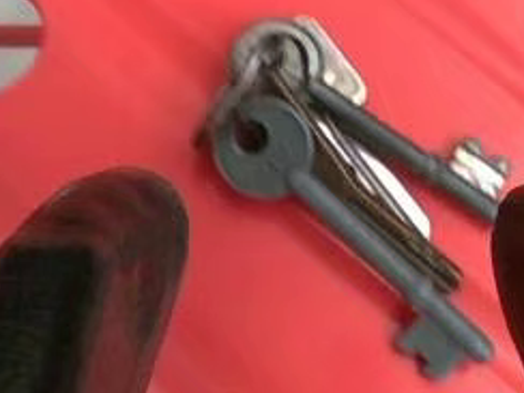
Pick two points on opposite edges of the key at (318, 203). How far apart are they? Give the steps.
Actual span ≈ 6.6 cm
Opposite edges: (231, 116), (474, 359)
Span in the image = sqrt((474 - 231)^2 + (359 - 116)^2) = 344 px
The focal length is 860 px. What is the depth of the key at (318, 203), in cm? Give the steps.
Depth = focal length * actual span / span in the image = 860 * 6.6 / 344 = 16.5 cm
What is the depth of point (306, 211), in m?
0.177
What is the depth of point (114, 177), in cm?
9.6
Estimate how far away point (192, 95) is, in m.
0.185
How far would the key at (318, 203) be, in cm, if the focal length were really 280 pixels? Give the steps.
Depth = focal length * actual span / span in the image = 280 * 6.6 / 344 = 5.4 cm
